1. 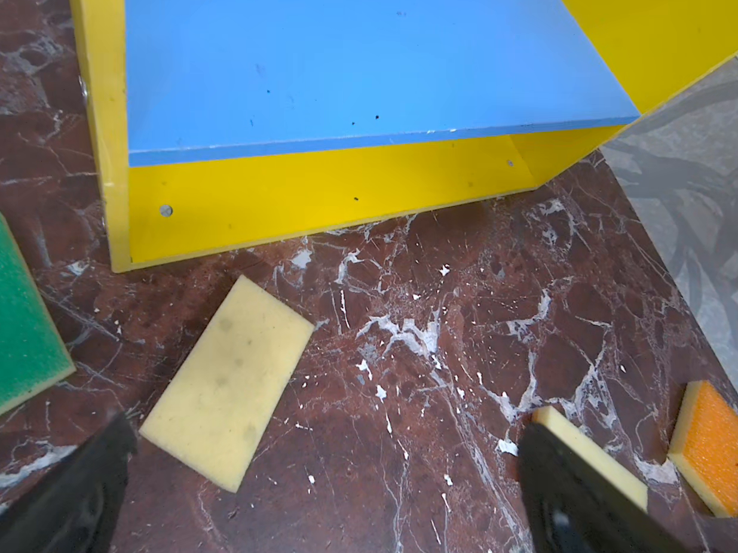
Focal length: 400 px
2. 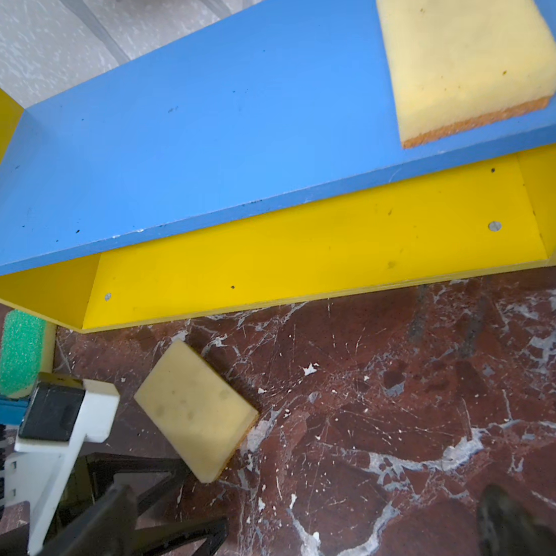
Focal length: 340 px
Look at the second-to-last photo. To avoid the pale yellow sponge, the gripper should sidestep right.
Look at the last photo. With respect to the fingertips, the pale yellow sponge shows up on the right side of the frame.
